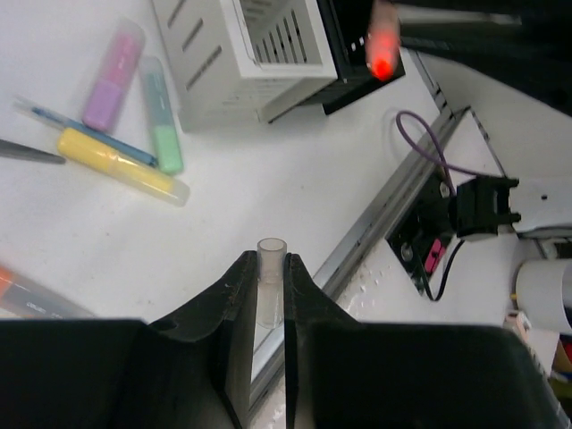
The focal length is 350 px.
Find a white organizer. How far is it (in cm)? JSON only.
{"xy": [247, 58], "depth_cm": 26.6}
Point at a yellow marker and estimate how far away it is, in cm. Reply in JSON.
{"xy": [76, 147], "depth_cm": 29.2}
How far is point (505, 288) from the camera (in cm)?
72.4
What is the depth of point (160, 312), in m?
0.332
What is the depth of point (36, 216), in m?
0.285
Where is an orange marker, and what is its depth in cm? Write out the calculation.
Pixel: (382, 44)
Edge pixels: (367, 38), (400, 42)
Size in pixels = √((400 - 367)² + (42 - 38)²) = 33 px
Real size ≈ 1.2 cm
Distance = focal length · real size / size in pixels = 350 · 1.2 / 33 = 12.7 cm
